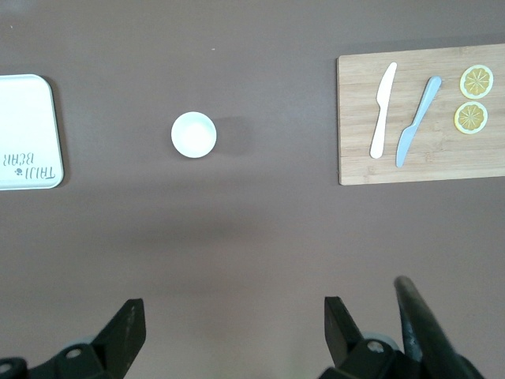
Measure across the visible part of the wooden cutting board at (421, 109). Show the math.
True size ≈ 24.2 cm
Opposite edges: (418, 50), (425, 180)
Apparent size = sqrt((425 - 418)^2 + (180 - 50)^2) = 130 px
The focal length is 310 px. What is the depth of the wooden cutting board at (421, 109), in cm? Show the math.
Distance = focal length * true size / apparent size = 310 * 24.2 / 130 = 57.7 cm
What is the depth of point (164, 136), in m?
0.602
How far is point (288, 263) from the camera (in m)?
0.637
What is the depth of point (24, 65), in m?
0.587
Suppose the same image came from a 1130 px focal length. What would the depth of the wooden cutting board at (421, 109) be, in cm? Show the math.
Distance = focal length * true size / apparent size = 1130 * 24.2 / 130 = 210.4 cm
